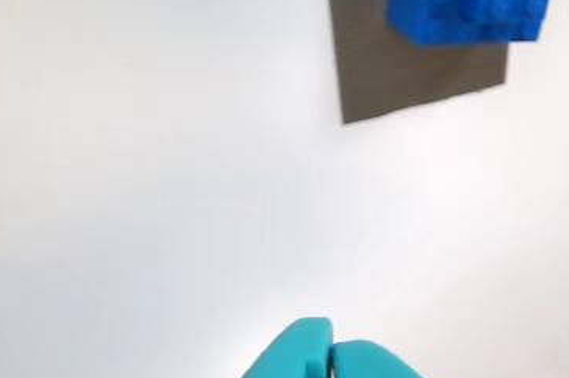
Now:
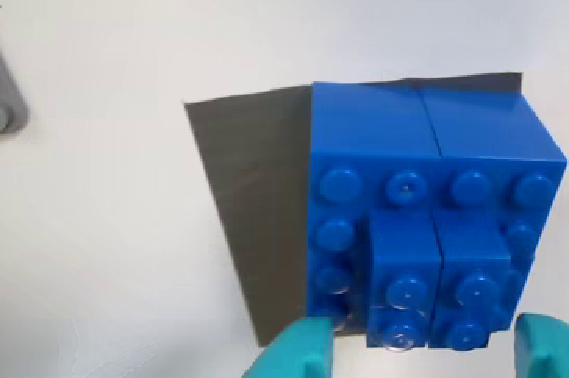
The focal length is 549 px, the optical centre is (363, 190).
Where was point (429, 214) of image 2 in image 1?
out of view
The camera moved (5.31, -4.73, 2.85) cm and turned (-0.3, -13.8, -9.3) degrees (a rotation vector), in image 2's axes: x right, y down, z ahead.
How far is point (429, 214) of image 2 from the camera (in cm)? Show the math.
Match in image 1: out of view, so can't triangulate
Depth ≈ 6.6 cm
